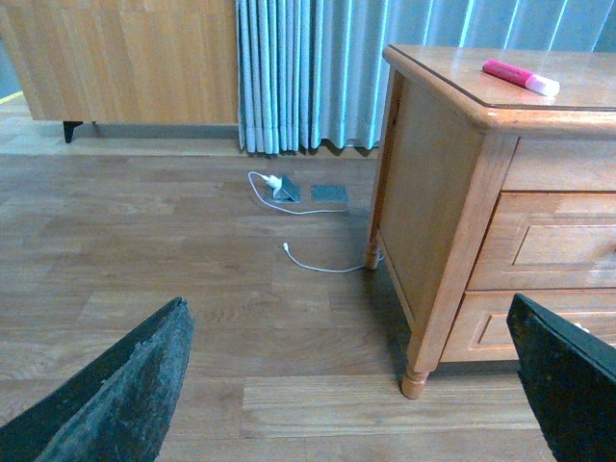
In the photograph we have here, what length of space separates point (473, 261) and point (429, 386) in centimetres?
32.7

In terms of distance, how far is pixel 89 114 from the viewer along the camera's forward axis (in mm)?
1518

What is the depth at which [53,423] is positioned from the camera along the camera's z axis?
0.06 metres

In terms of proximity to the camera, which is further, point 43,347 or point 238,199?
point 238,199

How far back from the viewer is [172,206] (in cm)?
119.8

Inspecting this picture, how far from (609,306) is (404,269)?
11.74 inches

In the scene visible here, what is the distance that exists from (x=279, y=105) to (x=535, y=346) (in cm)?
145.3

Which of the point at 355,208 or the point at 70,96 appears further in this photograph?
the point at 70,96

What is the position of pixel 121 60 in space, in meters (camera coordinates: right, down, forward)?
(-0.684, -0.649, 1.401)

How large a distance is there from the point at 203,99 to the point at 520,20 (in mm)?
1193

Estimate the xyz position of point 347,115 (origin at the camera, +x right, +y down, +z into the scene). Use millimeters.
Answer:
(160, -481, 1530)

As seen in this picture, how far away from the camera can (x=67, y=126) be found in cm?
159.8

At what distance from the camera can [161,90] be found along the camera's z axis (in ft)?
4.84

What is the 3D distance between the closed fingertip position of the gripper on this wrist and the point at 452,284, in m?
0.44

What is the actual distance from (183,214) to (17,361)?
22.23 inches

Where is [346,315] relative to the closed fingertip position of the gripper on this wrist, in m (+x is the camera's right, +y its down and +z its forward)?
(0.075, 0.152, 0.744)

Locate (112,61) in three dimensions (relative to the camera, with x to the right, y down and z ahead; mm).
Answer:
(-721, -646, 1402)

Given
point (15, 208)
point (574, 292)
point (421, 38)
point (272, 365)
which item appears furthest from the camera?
point (421, 38)

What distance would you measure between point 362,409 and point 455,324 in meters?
0.23

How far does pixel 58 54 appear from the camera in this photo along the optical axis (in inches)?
54.49

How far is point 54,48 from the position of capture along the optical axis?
1.37 m

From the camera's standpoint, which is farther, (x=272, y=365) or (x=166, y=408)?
(x=272, y=365)

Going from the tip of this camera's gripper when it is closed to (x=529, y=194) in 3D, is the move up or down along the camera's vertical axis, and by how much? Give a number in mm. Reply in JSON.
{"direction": "up", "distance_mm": 68}

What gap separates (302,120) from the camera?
149.4 cm

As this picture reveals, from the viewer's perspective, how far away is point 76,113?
4.967 feet

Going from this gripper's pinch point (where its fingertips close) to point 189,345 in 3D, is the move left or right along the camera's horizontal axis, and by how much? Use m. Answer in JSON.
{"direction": "left", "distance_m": 0.040}

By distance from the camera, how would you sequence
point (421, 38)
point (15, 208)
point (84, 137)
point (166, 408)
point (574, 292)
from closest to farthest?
point (166, 408)
point (574, 292)
point (15, 208)
point (421, 38)
point (84, 137)
